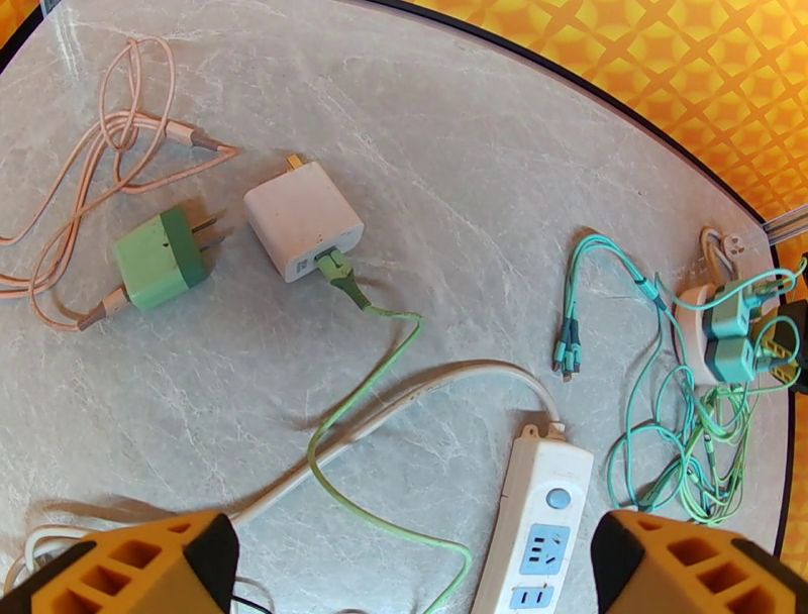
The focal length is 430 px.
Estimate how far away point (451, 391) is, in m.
0.257
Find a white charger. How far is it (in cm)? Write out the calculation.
Position in the image: (303, 221)
Edges: (260, 242), (343, 196)
Span in pixels = √((343 − 260)² + (242 − 196)²) = 95 px
True span ≈ 5.1 cm
Distance from the camera = focal length × true span ÷ span in pixels = 430 × 5.1 ÷ 95 = 23.1 cm
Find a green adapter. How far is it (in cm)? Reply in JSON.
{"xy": [160, 258], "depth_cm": 18.8}
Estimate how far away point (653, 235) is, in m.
0.368
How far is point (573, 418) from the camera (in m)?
0.285
